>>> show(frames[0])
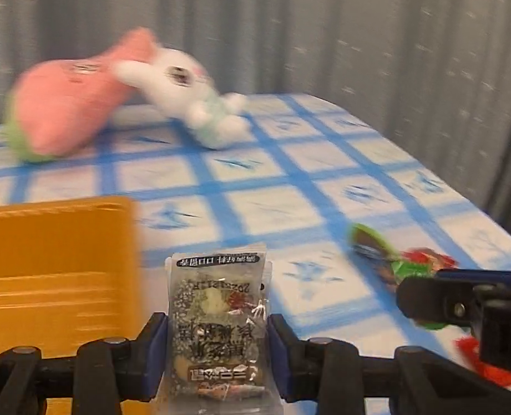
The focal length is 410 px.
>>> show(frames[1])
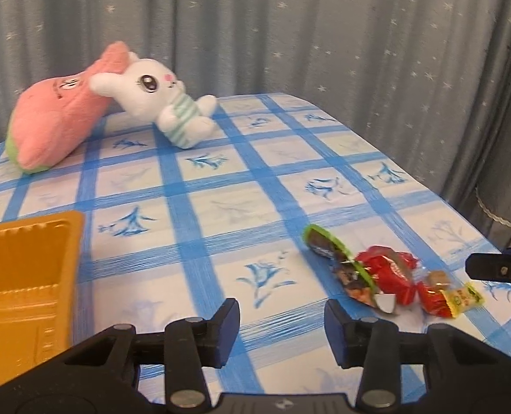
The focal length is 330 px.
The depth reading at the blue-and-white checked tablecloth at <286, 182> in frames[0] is 20.6 inches.
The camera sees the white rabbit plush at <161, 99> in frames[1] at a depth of 16.8 inches.
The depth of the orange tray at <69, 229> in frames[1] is 10.0 inches.
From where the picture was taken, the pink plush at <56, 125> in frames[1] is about 15.1 inches away.
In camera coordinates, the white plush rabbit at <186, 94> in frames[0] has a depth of 20.4 inches.
